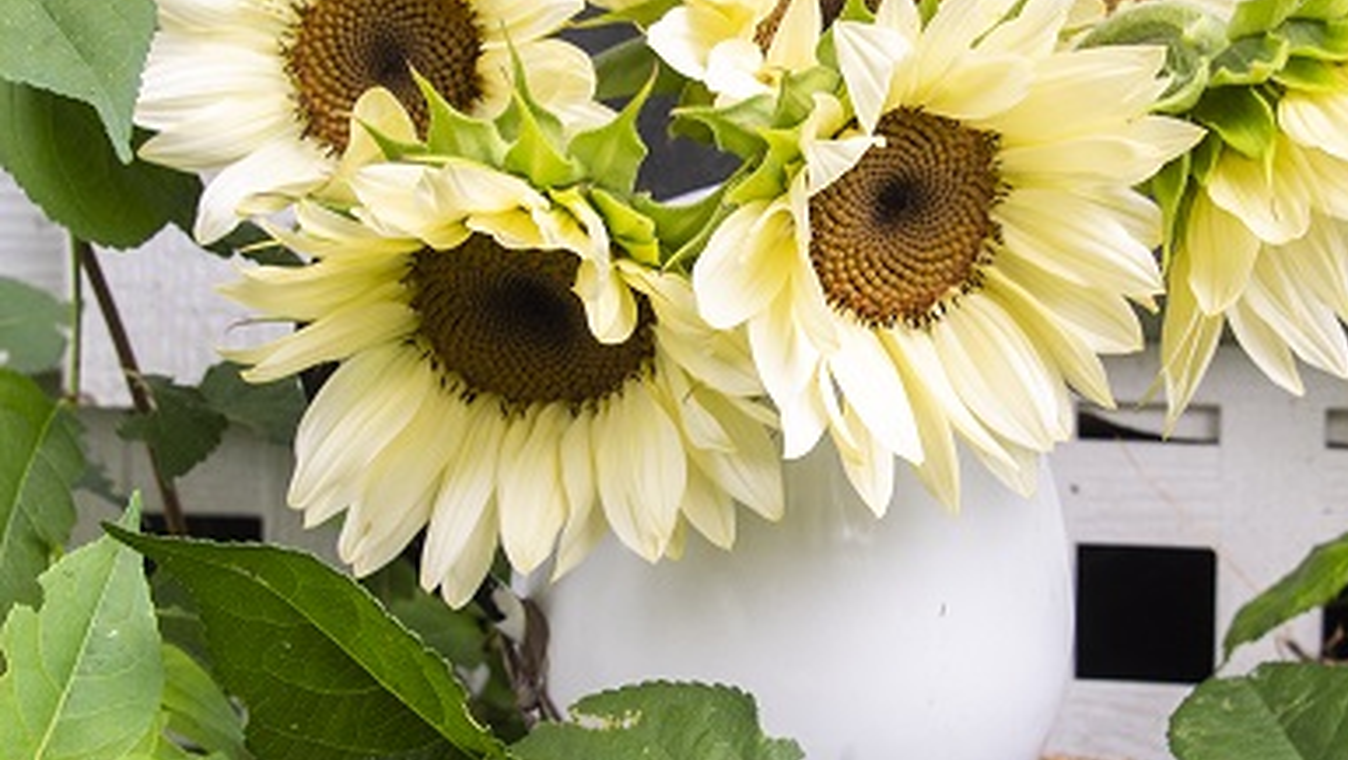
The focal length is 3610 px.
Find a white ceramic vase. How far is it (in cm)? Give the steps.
Position in the image: (849, 642)
Opposite edges: (554, 635), (1066, 649)
Size in the image = sqrt((1066 - 554)**2 + (649 - 635)**2) = 512 px
Physical size ~ 14.2 cm
Depth = focal length * physical size / size in the image = 3610 * 14.2 / 512 = 100.1 cm
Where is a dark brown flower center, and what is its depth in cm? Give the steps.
Position in the image: (519, 327)
Opposite edges: (411, 274), (635, 376)
Size in the image = sqrt((635 - 411)**2 + (376 - 274)**2) = 246 px
Physical size ~ 6.6 cm
Depth = focal length * physical size / size in the image = 3610 * 6.6 / 246 = 96.9 cm
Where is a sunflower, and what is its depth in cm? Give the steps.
Position in the image: (502, 380)
Opposite edges: (243, 274), (775, 499)
Size in the image = sqrt((775 - 243)**2 + (499 - 274)**2) = 578 px
Physical size ~ 15.5 cm
Depth = focal length * physical size / size in the image = 3610 * 15.5 / 578 = 96.8 cm
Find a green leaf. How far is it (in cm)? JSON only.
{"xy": [330, 684], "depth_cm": 93.6}
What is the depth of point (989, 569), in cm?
102.0
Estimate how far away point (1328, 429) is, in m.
1.38
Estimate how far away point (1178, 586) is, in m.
1.46
